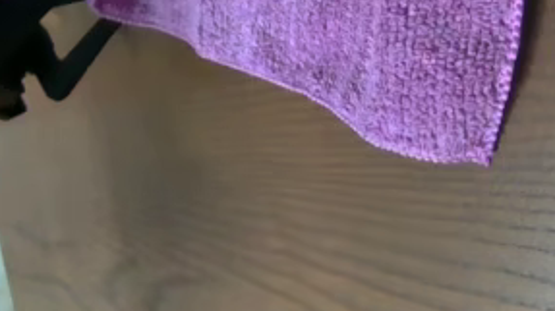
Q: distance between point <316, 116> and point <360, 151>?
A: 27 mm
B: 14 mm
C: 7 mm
A: 27 mm
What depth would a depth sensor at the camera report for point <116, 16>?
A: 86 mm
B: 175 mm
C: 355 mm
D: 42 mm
C: 355 mm
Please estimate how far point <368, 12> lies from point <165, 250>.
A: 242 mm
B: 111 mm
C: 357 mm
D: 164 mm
A: 242 mm
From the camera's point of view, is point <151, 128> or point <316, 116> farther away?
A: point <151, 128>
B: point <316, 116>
A: point <151, 128>
